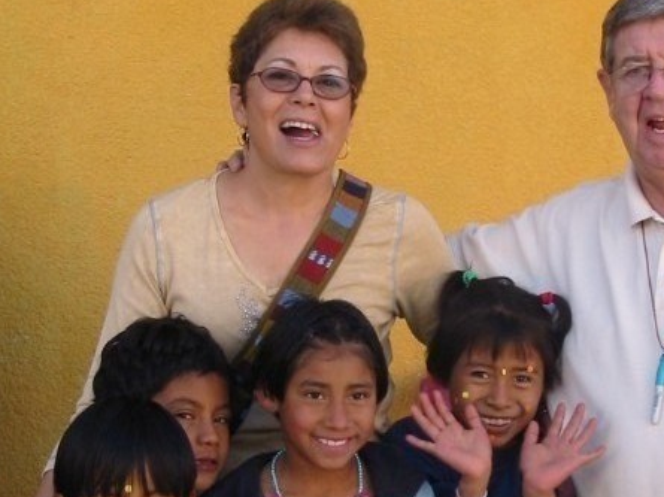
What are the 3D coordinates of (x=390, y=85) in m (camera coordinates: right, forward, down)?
(0.16, 3.99, -0.45)

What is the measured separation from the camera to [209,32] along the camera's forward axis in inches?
151

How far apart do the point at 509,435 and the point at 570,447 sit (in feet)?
0.63

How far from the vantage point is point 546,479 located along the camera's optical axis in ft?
8.53

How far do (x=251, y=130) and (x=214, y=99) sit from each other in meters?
1.01

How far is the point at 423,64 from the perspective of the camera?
401cm

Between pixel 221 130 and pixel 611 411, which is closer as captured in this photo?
pixel 611 411

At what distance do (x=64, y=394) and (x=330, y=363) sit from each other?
1.37 metres

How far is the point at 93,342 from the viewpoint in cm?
383

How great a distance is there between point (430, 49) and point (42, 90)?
3.46 ft

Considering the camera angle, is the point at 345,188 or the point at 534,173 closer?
the point at 345,188

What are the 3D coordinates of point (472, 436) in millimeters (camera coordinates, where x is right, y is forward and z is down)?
(257, 2641, 344)

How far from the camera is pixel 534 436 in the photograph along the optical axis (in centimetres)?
267

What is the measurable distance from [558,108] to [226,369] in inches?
67.7

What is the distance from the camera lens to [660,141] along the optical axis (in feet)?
8.69

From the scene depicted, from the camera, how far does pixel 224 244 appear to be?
9.38 feet

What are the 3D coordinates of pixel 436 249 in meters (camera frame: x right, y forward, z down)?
(0.22, 2.98, 0.00)

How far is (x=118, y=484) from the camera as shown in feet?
8.28

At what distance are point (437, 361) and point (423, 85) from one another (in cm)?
134

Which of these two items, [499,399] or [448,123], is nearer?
[499,399]

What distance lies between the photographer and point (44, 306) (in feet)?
12.5
